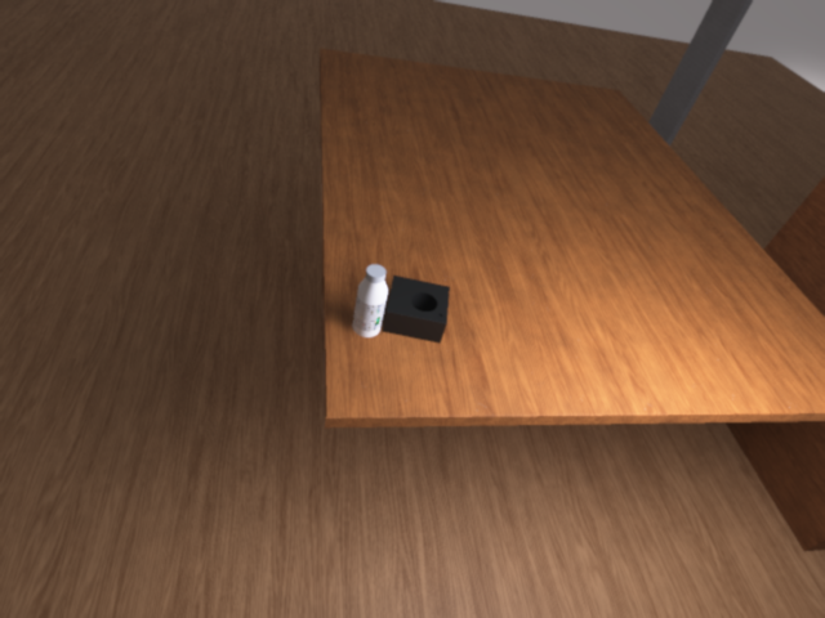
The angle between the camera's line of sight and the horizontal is 44 deg.
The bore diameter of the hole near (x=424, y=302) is 4.6 cm.
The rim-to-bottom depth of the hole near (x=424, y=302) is 3.6 cm.
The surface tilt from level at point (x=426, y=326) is 88 deg.
